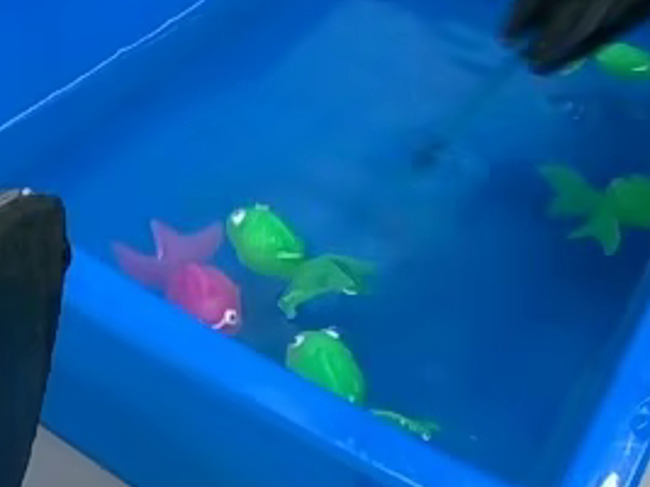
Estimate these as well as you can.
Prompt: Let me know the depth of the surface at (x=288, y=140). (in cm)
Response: 28.8 centimetres

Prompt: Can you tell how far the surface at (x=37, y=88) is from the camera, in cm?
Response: 27.0 centimetres

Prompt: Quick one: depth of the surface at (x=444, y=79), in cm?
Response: 32.3 centimetres

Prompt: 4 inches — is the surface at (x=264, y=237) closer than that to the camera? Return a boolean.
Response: false

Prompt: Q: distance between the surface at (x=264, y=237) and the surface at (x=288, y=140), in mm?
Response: 47 millimetres

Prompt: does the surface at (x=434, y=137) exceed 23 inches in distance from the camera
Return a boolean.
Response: false

